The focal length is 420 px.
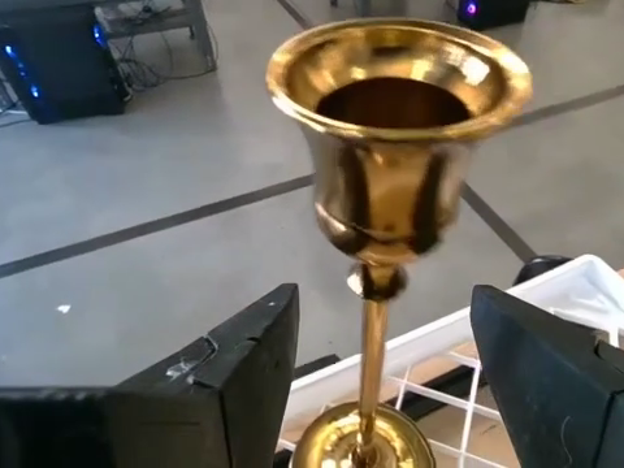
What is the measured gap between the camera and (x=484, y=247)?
1.572 metres

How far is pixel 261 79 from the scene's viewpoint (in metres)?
2.647

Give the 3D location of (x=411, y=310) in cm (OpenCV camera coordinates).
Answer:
(34.2, 26.0, 141.7)

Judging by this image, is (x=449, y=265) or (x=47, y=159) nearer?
(x=449, y=265)

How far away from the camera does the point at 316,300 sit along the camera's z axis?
148.5 cm

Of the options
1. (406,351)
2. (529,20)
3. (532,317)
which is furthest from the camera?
(529,20)

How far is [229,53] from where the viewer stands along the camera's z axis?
2907 mm

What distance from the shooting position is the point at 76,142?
90.98 inches

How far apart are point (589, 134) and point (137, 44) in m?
2.806

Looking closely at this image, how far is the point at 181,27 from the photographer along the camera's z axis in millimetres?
2803

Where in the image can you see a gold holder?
(397, 130)

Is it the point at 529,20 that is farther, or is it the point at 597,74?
the point at 529,20

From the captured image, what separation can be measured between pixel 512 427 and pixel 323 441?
0.419 ft

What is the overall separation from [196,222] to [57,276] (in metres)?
0.544

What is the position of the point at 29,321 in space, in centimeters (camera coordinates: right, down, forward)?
(-98.4, 30.7, 154.6)

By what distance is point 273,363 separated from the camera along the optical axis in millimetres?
83

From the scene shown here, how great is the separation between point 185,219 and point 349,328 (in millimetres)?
881

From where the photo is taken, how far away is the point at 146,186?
79.20 inches
